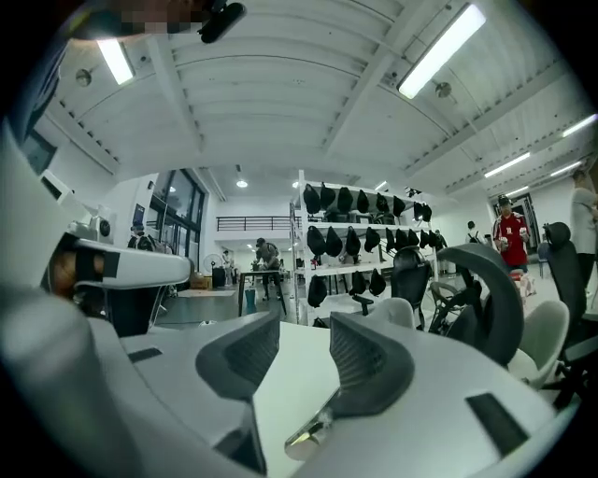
farther of the surface at x=361, y=151 and the surface at x=188, y=295:
The surface at x=188, y=295.
depth offset the surface at x=189, y=173 relative to the surface at x=293, y=232:
2.58 m.
depth reading for the surface at x=348, y=300:
1.47 m.
the surface at x=422, y=238 depth:
1.53 m.
sensor-to-surface at x=365, y=198 distance:
1.37 m.
